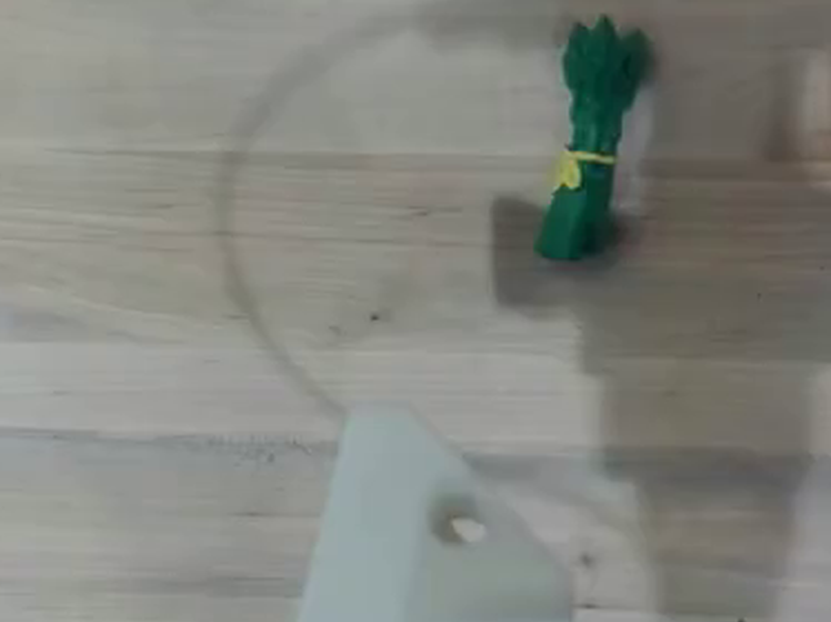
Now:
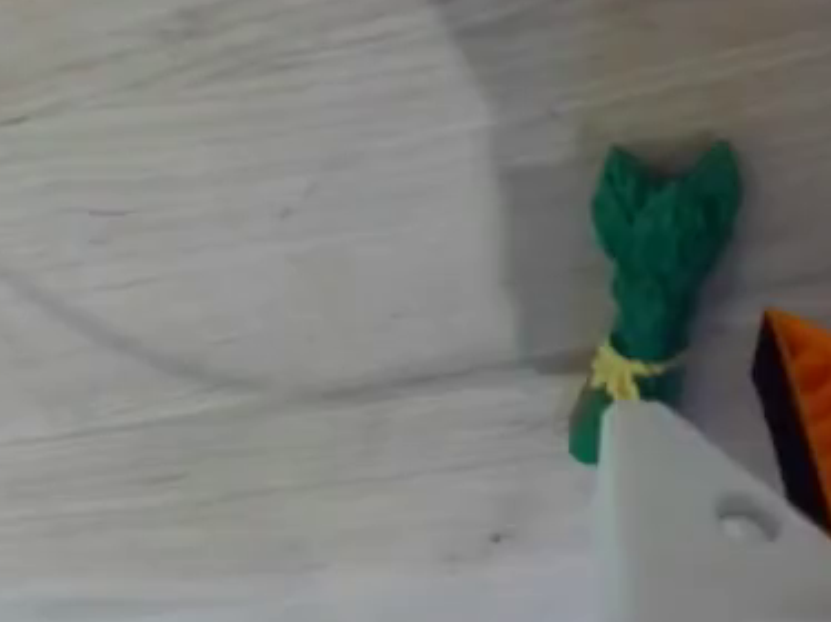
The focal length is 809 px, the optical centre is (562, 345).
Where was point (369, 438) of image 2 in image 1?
[310, 198]
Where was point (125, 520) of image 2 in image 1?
[121, 233]
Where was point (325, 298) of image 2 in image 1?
[311, 87]
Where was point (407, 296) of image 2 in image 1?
[362, 95]
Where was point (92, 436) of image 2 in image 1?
[126, 159]
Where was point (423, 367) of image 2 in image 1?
[359, 149]
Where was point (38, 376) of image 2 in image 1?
[109, 108]
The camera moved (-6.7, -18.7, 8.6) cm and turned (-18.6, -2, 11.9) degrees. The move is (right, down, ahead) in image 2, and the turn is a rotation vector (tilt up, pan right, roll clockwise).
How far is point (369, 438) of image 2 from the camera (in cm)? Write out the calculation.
Match in image 1: (310, 198)
Lens distortion: small
Corrected for the turn = (310, 198) rotated by (18.6, 2, -11.9) degrees = (259, -34)
Parallax in y = -34 - 438 = -472 px
Pixels from centre = -34 - 345 = -379 px
Depth = (focal length * move down - pixels from centre * move ahead) / parallax = (809 * (-18.7) - (-379) * 8.6) / (-472) = (-15128.3 - (-3259.4)) / (-472) = -11868.9 / (-472) = 25.1 cm
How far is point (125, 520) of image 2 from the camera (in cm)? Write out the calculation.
Match in image 1: (121, 233)
Lens distortion: small
Corrected for the turn = (121, 233) rotated by (18.6, 2, -11.9) degrees = (79, 52)
Parallax in y = 52 - 520 = -468 px
Pixels from centre = 52 - 345 = -293 px
Depth = (focal length * move down - pixels from centre * move ahead) / parallax = (809 * (-18.7) - (-293) * 8.6) / (-468) = (-15128.3 - (-2519.8)) / (-468) = -12608.5 / (-468) = 26.9 cm
